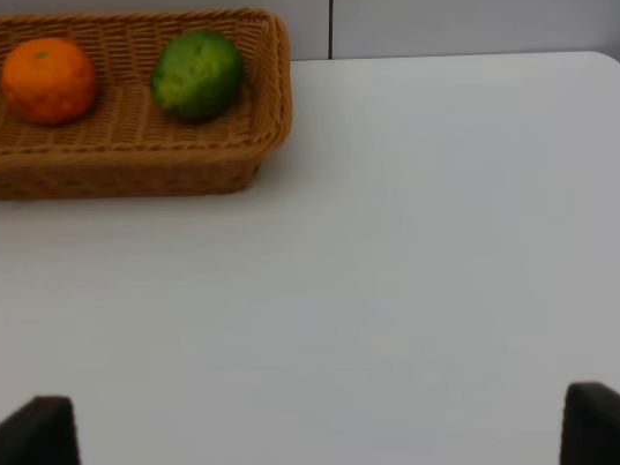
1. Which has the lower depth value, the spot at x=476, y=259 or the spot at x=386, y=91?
Looks like the spot at x=476, y=259.
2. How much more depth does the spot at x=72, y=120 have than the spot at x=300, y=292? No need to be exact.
Depth difference is 113 millimeters.
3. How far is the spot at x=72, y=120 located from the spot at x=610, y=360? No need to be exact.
approx 455 millimeters
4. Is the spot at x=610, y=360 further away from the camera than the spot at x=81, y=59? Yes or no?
no
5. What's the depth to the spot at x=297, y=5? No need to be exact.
Maybe 653 millimeters.
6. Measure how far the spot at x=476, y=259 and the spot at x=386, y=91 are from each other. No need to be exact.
Around 221 millimeters.
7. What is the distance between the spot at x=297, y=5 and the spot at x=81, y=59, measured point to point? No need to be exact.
Around 203 millimeters.
